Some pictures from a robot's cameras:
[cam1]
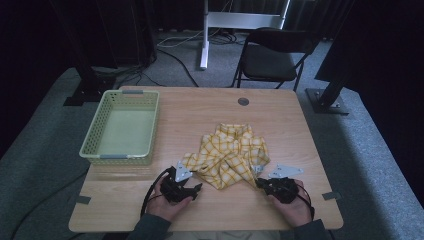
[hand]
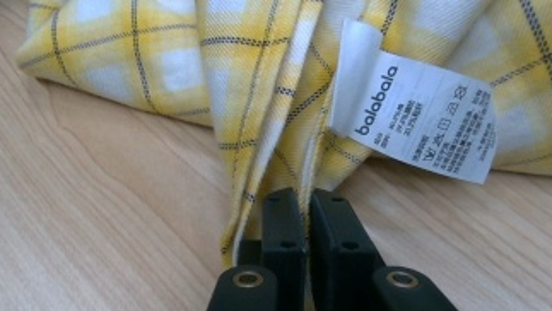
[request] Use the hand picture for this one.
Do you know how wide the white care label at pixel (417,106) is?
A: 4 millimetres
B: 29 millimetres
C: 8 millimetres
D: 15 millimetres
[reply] B: 29 millimetres
